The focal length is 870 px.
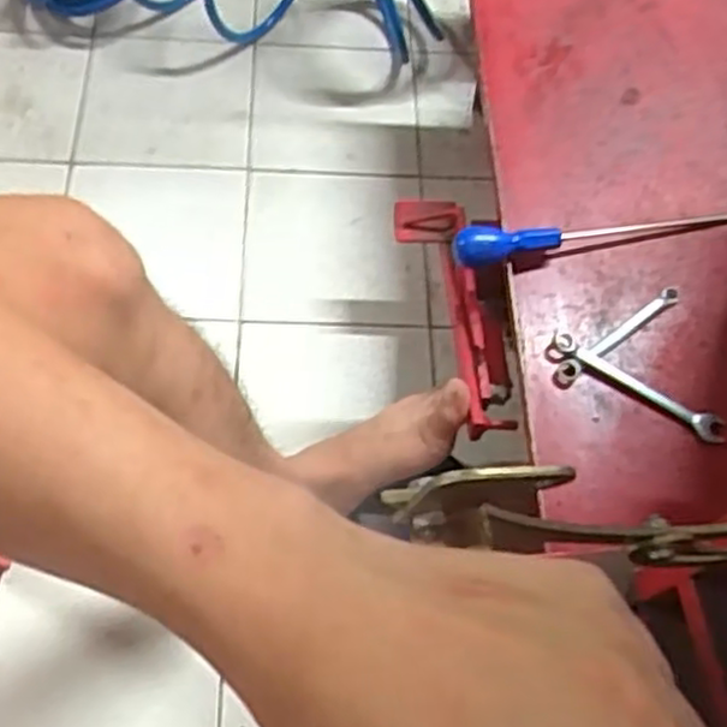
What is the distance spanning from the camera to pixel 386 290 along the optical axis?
91.5 cm

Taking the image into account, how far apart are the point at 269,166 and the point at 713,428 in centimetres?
54.9

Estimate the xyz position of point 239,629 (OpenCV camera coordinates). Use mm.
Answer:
(-31, 67, 220)

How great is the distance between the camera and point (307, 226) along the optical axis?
946 mm

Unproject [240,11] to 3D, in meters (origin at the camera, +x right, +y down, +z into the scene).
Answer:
(-0.153, -0.439, 1.054)

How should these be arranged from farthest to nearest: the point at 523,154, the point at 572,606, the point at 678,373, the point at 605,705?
the point at 523,154, the point at 678,373, the point at 572,606, the point at 605,705

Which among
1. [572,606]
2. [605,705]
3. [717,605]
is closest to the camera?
[605,705]

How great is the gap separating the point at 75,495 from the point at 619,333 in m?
0.561

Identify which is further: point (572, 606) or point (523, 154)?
point (523, 154)

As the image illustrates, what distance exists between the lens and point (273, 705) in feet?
0.720

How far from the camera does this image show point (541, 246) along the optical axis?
0.712 m

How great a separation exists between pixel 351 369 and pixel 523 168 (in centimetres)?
25.9

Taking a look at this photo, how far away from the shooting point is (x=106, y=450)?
229 mm

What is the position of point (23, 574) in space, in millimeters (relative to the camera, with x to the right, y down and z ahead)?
(-297, 184, 756)

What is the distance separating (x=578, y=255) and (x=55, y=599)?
0.537 meters

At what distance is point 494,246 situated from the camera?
0.707 metres

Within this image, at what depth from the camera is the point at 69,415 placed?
0.233 meters

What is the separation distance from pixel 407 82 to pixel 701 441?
55.9cm

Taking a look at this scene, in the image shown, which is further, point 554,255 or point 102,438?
point 554,255

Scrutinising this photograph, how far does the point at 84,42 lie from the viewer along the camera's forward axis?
101.1 centimetres

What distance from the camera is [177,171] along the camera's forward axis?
38.07 inches

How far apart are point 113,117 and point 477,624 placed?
90.3 cm
